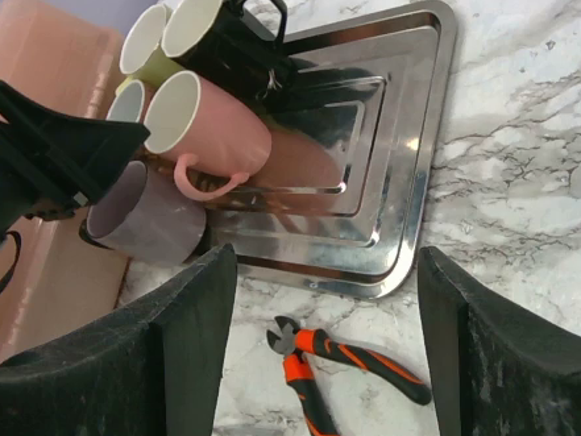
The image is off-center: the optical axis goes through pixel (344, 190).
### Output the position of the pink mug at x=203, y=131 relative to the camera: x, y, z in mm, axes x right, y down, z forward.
(-126, -54, 464)

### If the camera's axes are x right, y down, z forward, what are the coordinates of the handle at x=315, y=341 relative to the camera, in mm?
(-22, 115, 394)

